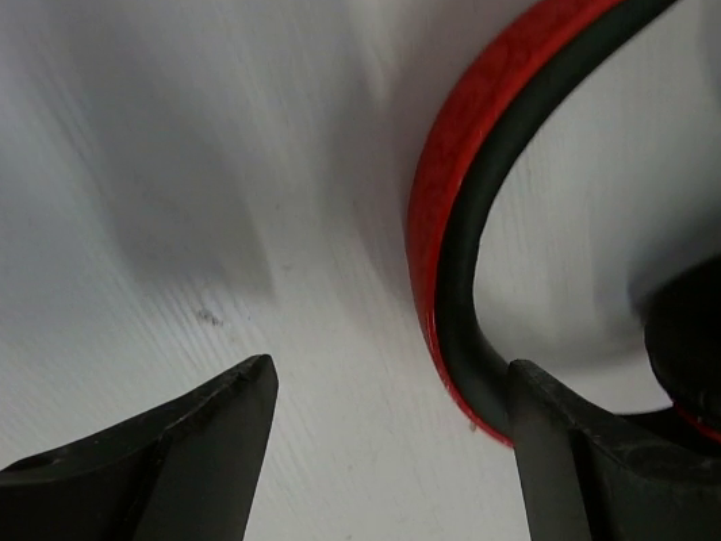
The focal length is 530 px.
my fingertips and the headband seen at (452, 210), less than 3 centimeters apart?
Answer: No.
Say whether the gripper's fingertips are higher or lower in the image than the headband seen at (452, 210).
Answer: Lower.
